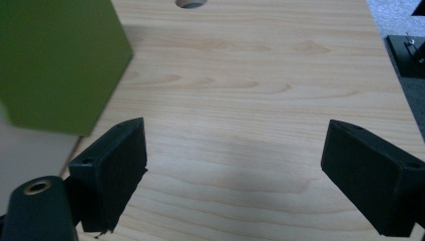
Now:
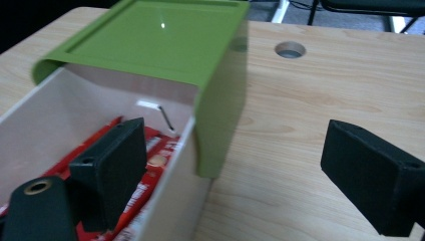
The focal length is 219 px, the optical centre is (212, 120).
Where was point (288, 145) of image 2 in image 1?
[171, 93]
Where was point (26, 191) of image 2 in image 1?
on the gripper
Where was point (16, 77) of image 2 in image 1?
out of view
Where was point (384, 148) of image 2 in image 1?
on the gripper
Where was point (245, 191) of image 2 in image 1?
hidden
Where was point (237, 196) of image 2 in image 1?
hidden
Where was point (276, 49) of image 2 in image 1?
[177, 2]
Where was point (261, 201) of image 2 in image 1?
hidden
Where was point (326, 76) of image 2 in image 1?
[223, 22]
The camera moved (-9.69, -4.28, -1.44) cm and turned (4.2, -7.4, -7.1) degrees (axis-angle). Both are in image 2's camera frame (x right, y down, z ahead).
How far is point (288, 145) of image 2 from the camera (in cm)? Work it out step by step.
Match in image 1: (171, 93)
Lens distortion: small
Without the rotation = (171, 93) rotated by (-4.2, 7.4, 7.1) degrees = (202, 106)
Parallax in x = 202 - 288 = -86 px
Pixels from centre = 202 - 212 = -10 px
Depth = (focal length × move right - pixels from centre × move ahead) / parallax = (219 × (-9.69) - (-10) × (-1.44)) / (-86) = (-2122.11 - 14.4) / (-86) = -2136.51 / (-86) = 24.8 cm
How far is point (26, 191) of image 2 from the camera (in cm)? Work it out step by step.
Match in image 1: it moves with the camera, so can't triangulate
Depth by eye ≈ 5.4 cm
